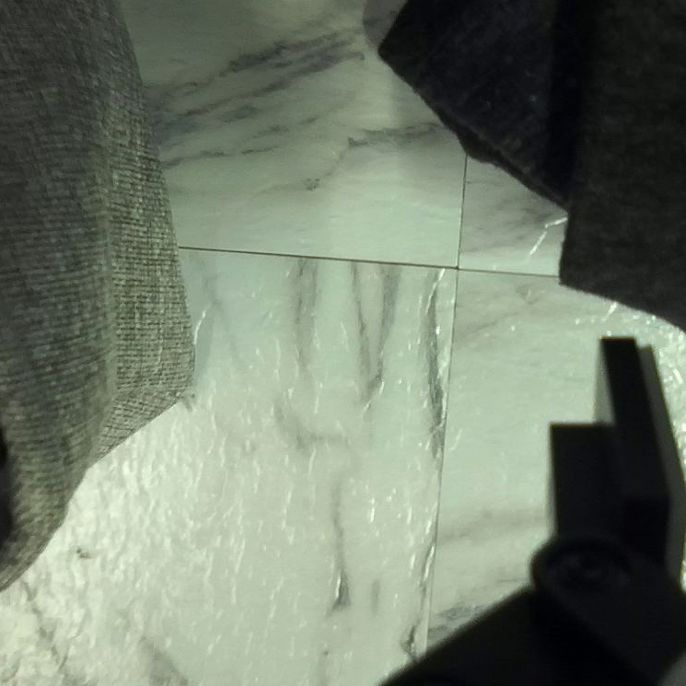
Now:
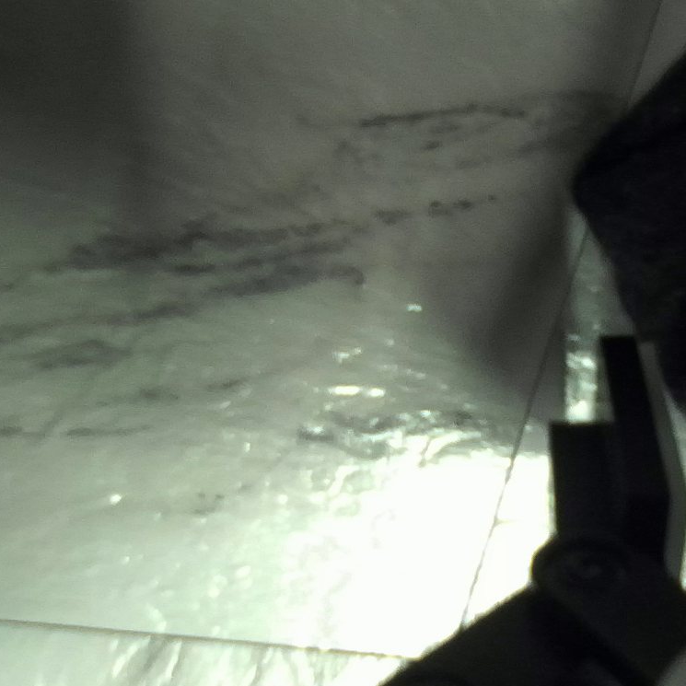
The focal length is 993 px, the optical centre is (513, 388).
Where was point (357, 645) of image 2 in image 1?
[404, 258]
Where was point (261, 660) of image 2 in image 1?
[355, 268]
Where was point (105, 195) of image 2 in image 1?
[238, 35]
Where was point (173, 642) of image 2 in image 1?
[310, 259]
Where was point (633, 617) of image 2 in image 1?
on the gripper
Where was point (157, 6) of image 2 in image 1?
out of view
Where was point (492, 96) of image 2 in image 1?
out of view
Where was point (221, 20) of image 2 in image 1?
out of view
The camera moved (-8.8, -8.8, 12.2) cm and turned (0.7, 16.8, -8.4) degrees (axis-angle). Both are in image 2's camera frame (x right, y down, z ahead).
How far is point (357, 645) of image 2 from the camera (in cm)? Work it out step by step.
Same point in image 1: (404, 258)
Lens distortion: small
Without the rotation = (404, 258) rotated by (-0.7, -16.8, 8.4) degrees = (114, 223)
Parallax in y = 223 - 645 = -422 px
Pixels from centre = 223 - 388 = -165 px
Depth = (focal length * move down - pixels from centre * move ahead) / parallax = (993 * (-8.8) - (-165) * 12.2) / (-422) = (-8738.4 - (-2013)) / (-422) = -6725.4 / (-422) = 15.9 cm
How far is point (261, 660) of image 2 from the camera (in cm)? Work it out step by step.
Same point in image 1: (355, 268)
Lens distortion: small
Without the rotation = (355, 268) rotated by (-0.7, -16.8, 8.4) degrees = (55, 223)
Parallax in y = 223 - 660 = -437 px
Pixels from centre = 223 - 388 = -165 px
Depth = (focal length * move down - pixels from centre * move ahead) / parallax = (993 * (-8.8) - (-165) * 12.2) / (-437) = (-8738.4 - (-2013)) / (-437) = -6725.4 / (-437) = 15.4 cm
